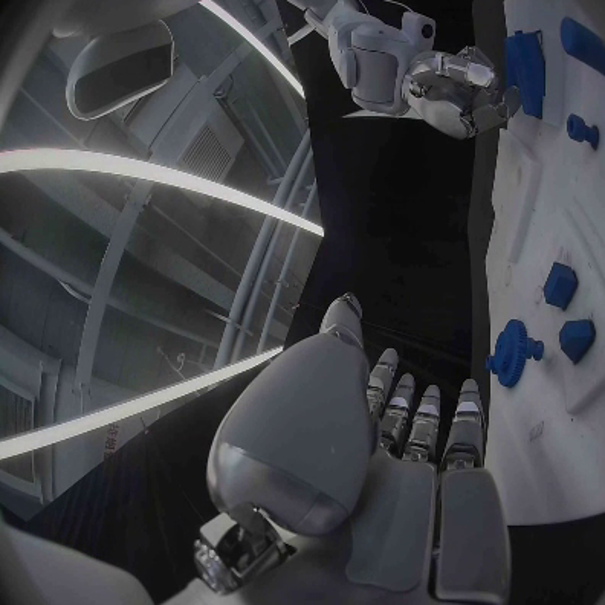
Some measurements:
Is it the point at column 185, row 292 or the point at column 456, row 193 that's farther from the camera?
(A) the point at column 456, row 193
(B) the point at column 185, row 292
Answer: (B)
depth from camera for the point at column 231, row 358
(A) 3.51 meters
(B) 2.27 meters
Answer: (B)
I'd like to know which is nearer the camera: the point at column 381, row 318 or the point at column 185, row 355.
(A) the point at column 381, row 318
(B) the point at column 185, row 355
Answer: (A)
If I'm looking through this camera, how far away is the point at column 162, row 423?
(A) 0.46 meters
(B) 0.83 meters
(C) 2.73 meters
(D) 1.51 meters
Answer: (B)
